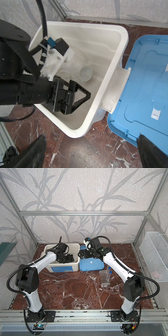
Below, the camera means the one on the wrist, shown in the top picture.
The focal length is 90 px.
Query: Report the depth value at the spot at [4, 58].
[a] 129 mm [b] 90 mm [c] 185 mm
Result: [a]
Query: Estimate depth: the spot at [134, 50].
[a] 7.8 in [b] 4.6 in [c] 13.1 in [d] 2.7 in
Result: [c]
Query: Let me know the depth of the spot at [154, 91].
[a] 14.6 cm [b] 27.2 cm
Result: [b]
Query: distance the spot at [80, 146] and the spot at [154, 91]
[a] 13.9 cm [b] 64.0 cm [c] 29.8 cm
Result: [c]
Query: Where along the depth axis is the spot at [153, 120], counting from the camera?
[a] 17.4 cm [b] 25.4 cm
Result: [b]
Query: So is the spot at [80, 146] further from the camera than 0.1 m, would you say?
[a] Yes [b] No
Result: [a]
